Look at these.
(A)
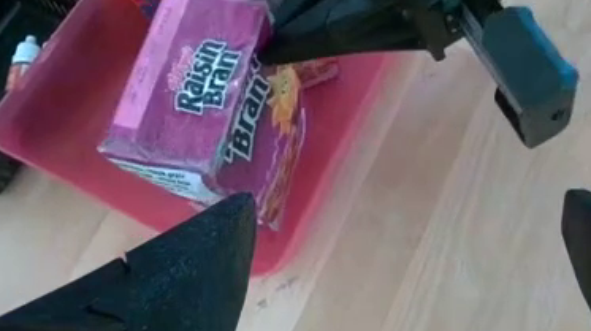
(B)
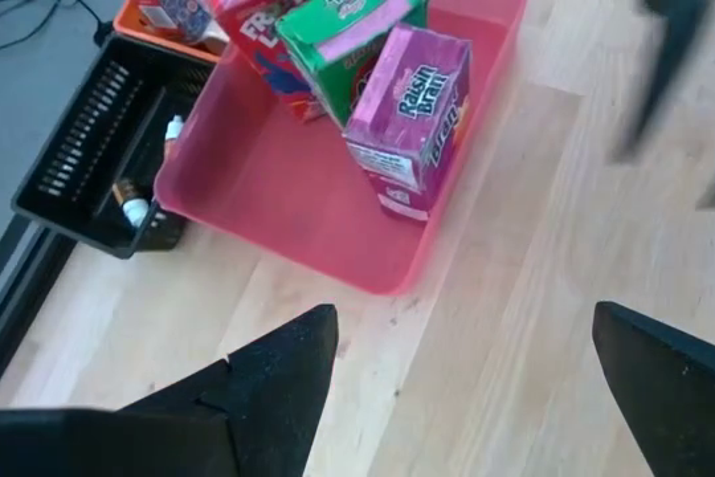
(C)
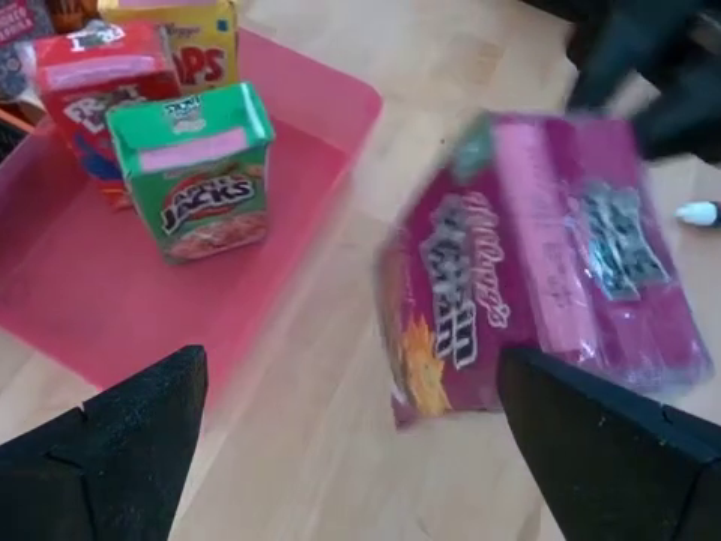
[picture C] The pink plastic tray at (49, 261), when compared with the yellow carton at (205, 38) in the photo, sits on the left.
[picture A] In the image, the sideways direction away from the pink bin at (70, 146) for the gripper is right.
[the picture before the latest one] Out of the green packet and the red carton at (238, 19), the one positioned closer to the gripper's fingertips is the green packet.
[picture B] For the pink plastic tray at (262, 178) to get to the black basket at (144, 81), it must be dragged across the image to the left.
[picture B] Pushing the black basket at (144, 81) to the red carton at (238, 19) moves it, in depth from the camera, closer
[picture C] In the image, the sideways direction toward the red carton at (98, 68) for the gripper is left.
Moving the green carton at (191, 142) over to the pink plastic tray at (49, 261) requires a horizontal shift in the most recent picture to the left.
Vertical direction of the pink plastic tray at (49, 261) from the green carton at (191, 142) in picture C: down
